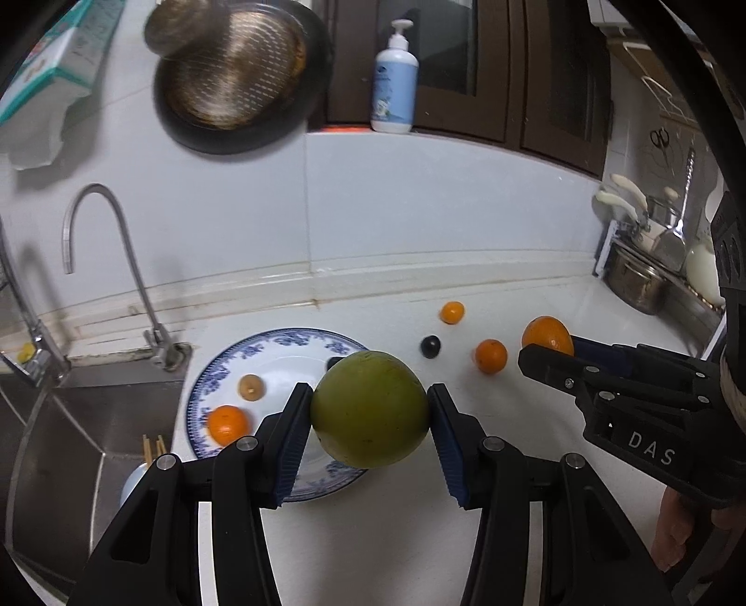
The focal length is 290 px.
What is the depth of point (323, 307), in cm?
42.3
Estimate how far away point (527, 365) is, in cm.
14.0
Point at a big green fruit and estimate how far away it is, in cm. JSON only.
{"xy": [369, 408], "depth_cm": 9.3}
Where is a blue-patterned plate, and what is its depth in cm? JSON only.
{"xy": [299, 343], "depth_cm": 34.1}
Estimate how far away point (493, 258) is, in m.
0.487
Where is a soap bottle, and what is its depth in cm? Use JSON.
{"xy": [395, 79], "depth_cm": 28.5}
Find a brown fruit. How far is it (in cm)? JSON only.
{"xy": [252, 386], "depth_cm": 26.5}
